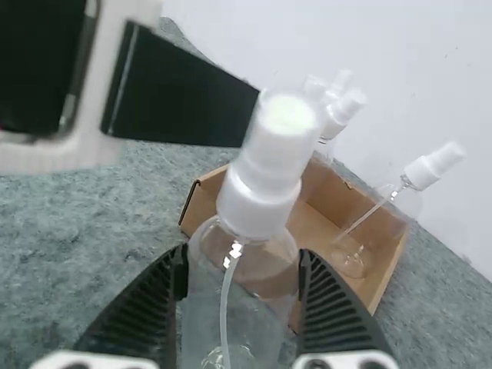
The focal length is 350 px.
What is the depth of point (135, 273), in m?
0.24
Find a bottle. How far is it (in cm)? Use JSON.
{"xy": [243, 253], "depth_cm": 11.4}
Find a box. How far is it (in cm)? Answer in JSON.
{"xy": [327, 203], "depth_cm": 37.2}
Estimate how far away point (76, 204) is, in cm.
26.7
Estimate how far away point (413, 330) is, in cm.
30.4
